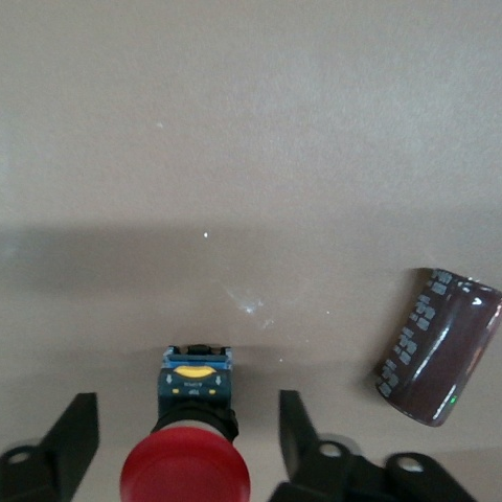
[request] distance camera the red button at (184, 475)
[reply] 10.9 cm
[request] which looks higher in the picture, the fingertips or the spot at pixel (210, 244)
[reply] the spot at pixel (210, 244)
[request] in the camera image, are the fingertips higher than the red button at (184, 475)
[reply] yes
